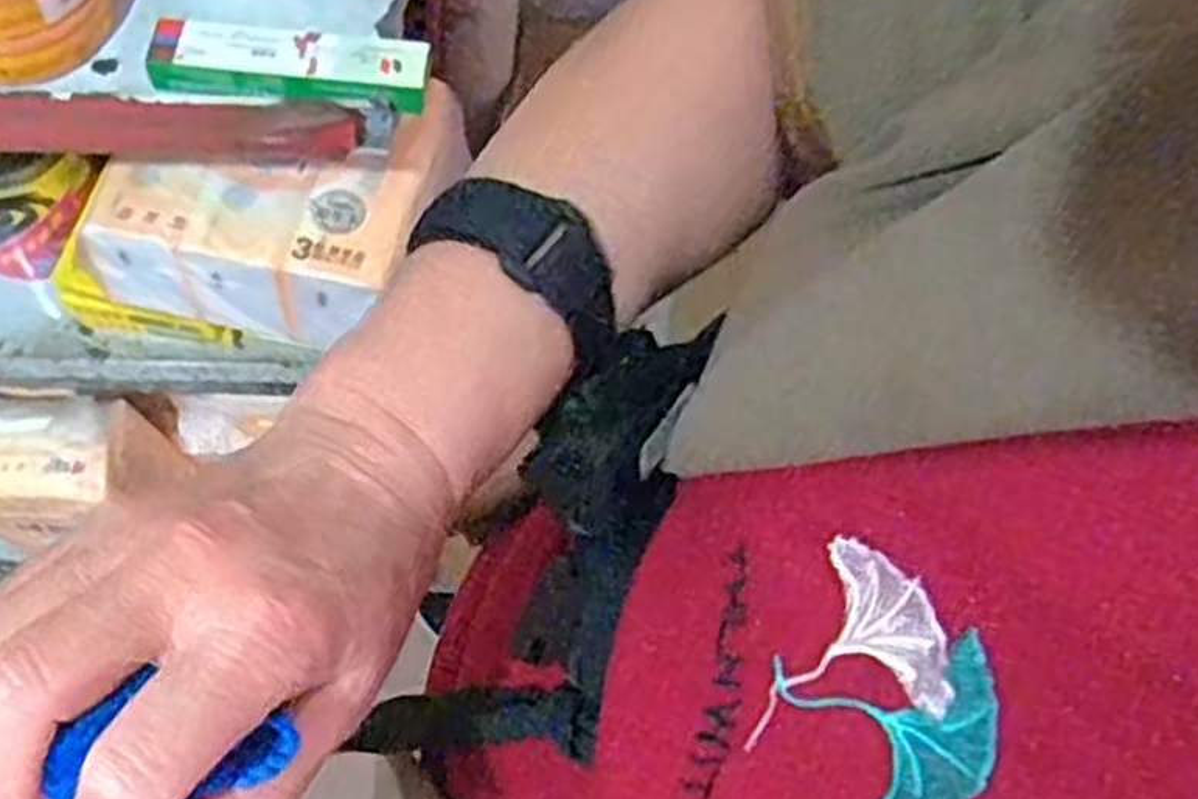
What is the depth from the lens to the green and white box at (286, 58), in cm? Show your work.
Edge pixels: (146, 55), (430, 78)
True size parallel to the image plane ≈ 17.5 cm
Size in the image = √((430 - 146)² + (78 - 55)²) = 285 px
Focal length ≈ 1160 px
Depth = focal length · true size / size in the image = 1160 · 17.5 / 285 = 71.2 cm
